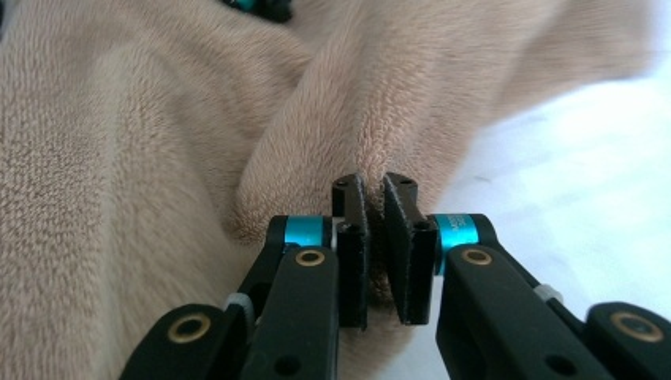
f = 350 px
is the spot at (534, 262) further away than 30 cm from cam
No.
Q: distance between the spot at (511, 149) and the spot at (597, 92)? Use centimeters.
5.1 cm.
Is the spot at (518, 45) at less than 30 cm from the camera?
Yes.
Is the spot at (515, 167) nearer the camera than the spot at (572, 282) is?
No.
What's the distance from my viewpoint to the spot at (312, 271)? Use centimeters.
6.5 cm.
